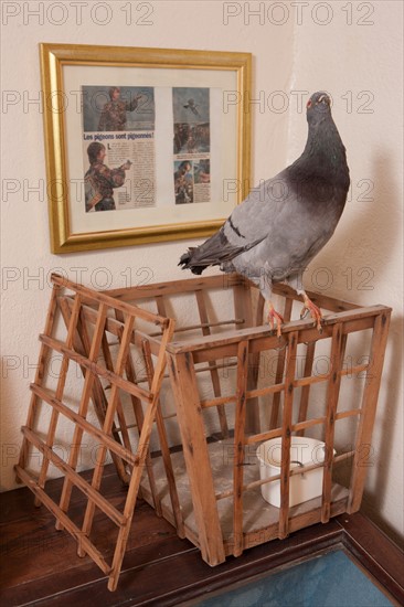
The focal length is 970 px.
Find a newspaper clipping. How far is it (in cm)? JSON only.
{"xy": [118, 147], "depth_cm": 148.1}
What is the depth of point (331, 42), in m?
1.52
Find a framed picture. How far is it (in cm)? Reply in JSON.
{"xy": [144, 142], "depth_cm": 150.2}
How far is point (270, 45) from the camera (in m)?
1.58
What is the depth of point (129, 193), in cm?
150.6
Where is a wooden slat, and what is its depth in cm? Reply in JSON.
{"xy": [139, 451], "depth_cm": 124.0}
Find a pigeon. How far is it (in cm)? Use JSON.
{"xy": [285, 217], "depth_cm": 126.5}
